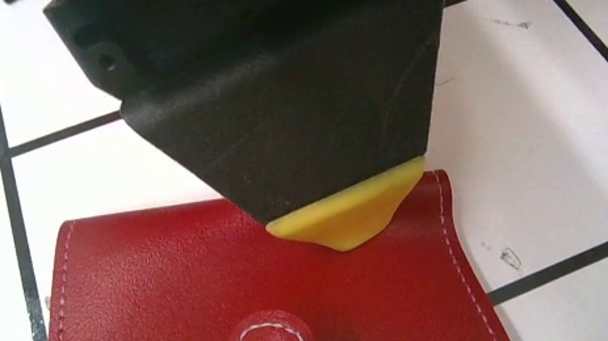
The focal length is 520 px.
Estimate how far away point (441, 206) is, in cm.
14.5
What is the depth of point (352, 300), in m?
0.131
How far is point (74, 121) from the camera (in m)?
0.173
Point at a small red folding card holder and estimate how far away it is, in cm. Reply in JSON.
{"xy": [164, 293], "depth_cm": 13.4}
